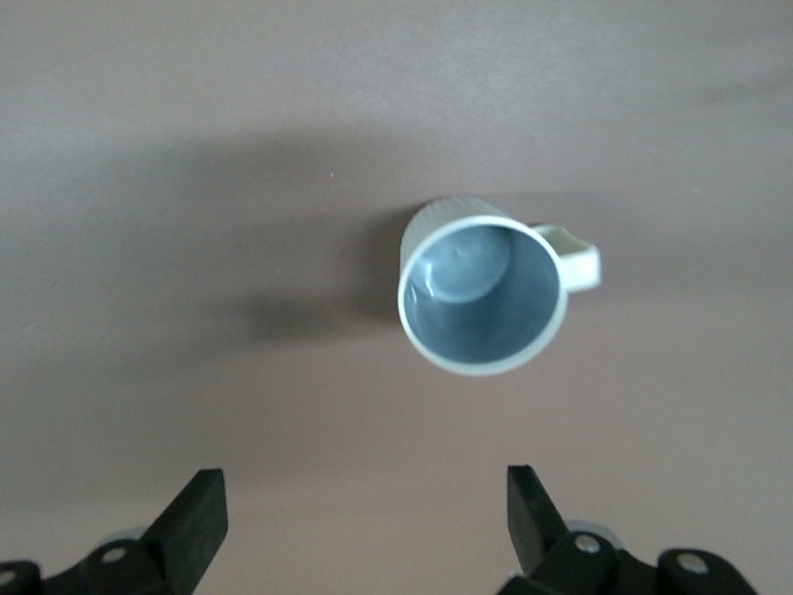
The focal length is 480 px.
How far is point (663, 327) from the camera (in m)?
0.348
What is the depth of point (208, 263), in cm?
32.7
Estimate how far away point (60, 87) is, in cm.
28.7
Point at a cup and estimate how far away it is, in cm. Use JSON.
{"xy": [488, 279], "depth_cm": 32.9}
